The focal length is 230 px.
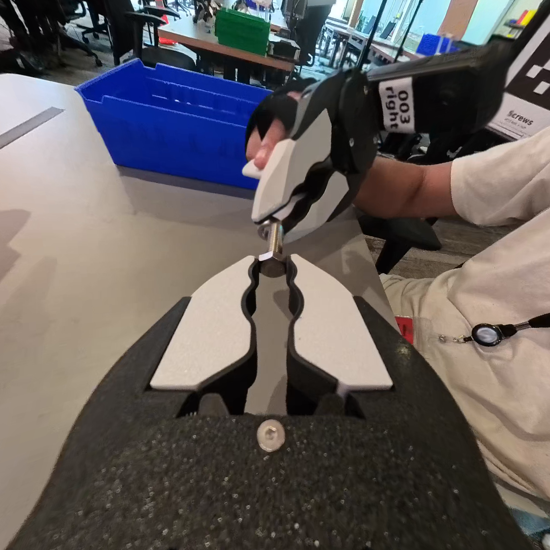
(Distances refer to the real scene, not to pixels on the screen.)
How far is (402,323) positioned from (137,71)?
646 millimetres

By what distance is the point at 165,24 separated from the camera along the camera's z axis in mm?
1443

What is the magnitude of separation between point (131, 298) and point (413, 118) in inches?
11.91

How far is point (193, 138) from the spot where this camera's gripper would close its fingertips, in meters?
0.296

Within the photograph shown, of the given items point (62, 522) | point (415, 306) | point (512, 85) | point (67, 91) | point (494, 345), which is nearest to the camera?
point (62, 522)

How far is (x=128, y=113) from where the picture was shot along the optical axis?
312mm

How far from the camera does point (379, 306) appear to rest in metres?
0.301

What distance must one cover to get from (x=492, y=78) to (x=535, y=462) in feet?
1.348

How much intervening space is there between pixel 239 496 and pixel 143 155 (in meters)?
0.445

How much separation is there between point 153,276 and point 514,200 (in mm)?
511

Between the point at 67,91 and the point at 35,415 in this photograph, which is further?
the point at 67,91

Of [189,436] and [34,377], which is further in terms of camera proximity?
[34,377]

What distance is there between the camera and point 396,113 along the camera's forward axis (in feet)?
0.604

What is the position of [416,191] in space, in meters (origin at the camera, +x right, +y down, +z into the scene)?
(0.254, -0.150, 0.415)

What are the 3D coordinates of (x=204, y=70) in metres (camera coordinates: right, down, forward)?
(-0.623, -1.821, 2.053)

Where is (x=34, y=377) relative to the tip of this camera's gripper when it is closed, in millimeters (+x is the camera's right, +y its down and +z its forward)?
(-192, 92, 42)

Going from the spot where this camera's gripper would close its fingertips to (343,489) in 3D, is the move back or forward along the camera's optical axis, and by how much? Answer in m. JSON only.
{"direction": "back", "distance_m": 0.101}

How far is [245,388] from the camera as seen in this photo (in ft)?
0.248

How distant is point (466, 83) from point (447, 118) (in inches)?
0.87

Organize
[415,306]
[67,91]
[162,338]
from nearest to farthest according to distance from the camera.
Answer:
1. [162,338]
2. [415,306]
3. [67,91]

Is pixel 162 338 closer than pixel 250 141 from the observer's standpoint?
Yes

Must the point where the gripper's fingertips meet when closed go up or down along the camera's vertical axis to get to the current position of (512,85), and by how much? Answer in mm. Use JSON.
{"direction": "up", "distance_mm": 455}

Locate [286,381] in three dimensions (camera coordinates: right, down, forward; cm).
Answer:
(1.1, 10.2, 22.1)

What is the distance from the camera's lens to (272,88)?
1.582 m

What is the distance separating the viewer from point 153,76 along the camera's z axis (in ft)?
1.440

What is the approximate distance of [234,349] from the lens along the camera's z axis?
0.072 m

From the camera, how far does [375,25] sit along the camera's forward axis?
7.907 ft
